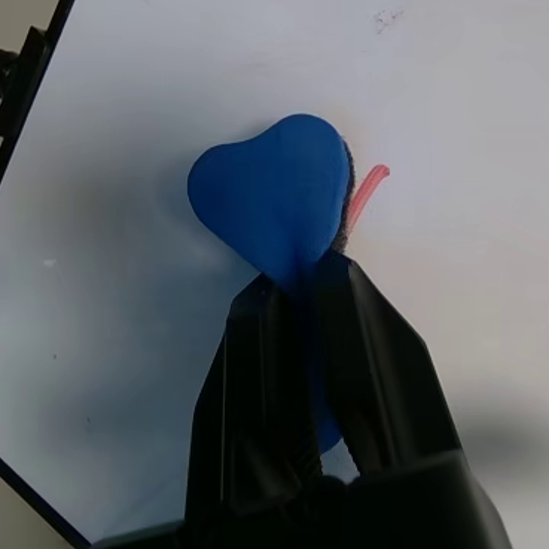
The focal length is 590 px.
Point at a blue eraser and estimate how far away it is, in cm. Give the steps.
Position in the image: (268, 191)
Edge pixels: (234, 250), (336, 130)
Apparent size = sqrt((336 - 234)**2 + (250 - 130)**2) = 157 px
True size ~ 3.4 cm
Depth = focal length * true size / apparent size = 590 * 3.4 / 157 = 12.8 cm
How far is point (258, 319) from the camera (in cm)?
10.6
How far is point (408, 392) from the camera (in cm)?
8.7
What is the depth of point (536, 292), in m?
0.137
